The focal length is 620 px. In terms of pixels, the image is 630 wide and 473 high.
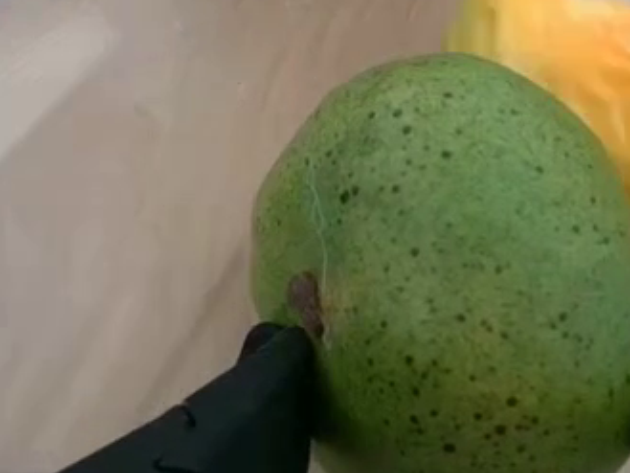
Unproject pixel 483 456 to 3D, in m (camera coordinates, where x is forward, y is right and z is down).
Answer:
(0.074, 0.021, 0.027)

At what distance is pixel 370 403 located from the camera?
7.9 centimetres

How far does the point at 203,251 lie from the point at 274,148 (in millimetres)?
38

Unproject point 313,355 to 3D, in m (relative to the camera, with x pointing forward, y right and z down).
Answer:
(0.089, 0.000, 0.017)

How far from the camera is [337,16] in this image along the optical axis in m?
0.213

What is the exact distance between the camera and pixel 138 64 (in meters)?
0.195

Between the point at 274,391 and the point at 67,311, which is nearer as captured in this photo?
the point at 274,391

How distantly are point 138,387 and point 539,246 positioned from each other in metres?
0.094

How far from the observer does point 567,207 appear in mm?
77

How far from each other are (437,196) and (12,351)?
105 millimetres

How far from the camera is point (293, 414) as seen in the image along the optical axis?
0.087m

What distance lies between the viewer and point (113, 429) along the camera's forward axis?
131 mm

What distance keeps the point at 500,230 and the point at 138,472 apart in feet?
0.157

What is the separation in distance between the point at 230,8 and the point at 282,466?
6.63 inches

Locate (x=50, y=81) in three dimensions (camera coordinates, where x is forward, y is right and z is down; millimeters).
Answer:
(189, -74, -44)

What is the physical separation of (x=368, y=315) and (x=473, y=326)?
0.044 feet

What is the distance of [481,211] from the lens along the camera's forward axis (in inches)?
2.98

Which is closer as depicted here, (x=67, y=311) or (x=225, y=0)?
(x=67, y=311)

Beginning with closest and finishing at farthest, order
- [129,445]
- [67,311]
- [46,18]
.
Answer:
[129,445]
[67,311]
[46,18]

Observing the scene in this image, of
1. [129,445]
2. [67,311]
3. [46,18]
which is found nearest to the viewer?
[129,445]

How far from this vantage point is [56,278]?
15.1cm

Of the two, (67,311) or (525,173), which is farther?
(67,311)

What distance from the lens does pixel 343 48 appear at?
0.666 feet
